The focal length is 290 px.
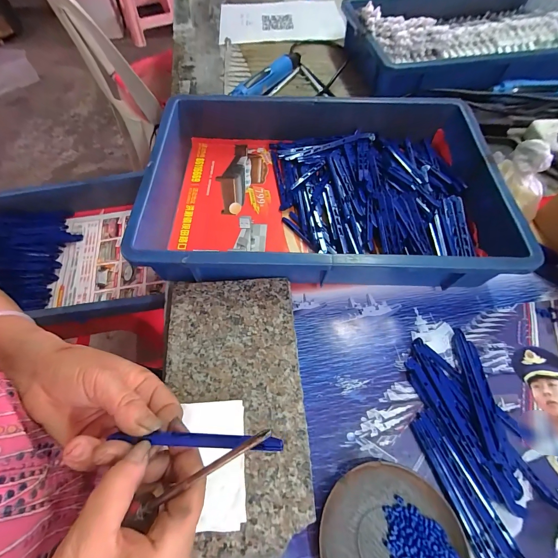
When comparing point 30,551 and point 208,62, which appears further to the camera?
point 208,62

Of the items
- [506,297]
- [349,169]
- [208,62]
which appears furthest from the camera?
[208,62]

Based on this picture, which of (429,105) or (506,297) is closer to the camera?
(506,297)

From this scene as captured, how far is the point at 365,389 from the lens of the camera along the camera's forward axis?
0.304 meters

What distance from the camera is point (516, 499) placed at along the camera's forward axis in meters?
0.257

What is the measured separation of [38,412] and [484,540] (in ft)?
1.227

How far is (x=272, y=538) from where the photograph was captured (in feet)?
0.736

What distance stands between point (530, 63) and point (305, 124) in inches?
15.78

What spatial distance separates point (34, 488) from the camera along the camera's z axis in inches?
7.32

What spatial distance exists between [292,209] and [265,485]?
321 mm

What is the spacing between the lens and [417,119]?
0.444 m

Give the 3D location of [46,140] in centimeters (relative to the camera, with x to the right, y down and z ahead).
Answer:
(-127.9, -75.9, 154.3)

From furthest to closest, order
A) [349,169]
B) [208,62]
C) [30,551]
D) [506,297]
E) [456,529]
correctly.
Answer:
[208,62]
[349,169]
[506,297]
[456,529]
[30,551]

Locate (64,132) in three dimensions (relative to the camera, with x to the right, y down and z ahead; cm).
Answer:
(-117.1, -79.5, 153.6)

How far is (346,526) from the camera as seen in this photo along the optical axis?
0.243 meters

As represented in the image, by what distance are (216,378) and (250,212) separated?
23.5 centimetres

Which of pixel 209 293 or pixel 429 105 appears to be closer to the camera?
pixel 209 293

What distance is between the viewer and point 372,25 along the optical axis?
0.543 meters

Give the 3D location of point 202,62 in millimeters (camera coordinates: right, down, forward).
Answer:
(-165, -463, 614)

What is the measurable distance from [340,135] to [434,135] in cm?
14.7

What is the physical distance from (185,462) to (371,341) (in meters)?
0.225

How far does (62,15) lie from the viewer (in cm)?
69.4

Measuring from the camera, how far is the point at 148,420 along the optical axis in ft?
0.641
